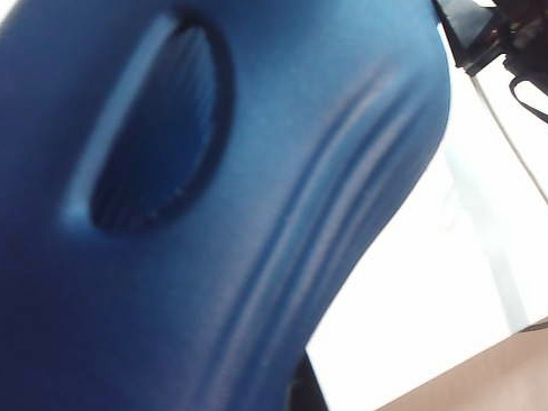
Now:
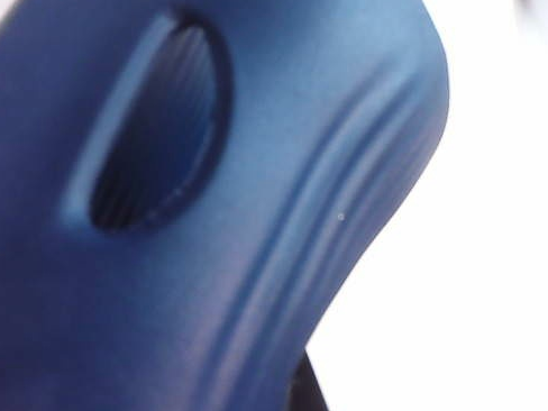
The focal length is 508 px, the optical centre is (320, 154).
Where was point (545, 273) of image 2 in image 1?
[403, 247]
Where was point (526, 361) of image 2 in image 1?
[391, 327]
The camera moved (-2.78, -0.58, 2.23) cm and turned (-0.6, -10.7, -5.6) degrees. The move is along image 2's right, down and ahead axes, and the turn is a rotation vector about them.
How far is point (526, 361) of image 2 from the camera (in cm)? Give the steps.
Same point in image 1: (391, 327)
Lens distortion: small
Corrected for the turn = (391, 327) rotated by (0.6, 10.7, 5.6) degrees = (473, 339)
Parallax in x = 473 - 526 = -53 px
Pixels from centre = 473 - 320 = 153 px
Depth = (focal length * move right - pixels from centre * move ahead) / parallax = (508 * (-2.78) - 153 * 2.23) / (-53) = (-1412.24 - 341.19) / (-53) = -1753.43 / (-53) = 33.1 cm
